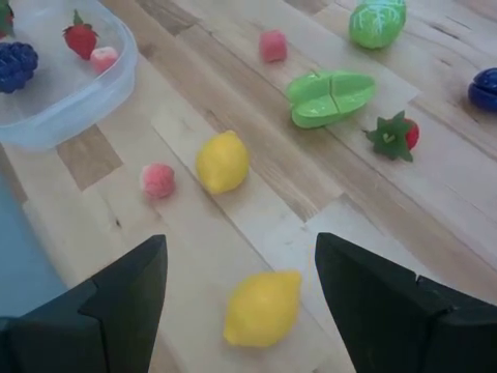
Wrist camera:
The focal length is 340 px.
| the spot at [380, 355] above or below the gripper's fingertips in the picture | below |
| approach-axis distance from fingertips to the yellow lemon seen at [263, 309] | 7.3 cm |
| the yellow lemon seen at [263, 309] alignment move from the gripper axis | right by 2.2 cm / down by 8.8 cm |
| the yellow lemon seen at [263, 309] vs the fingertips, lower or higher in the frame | lower |
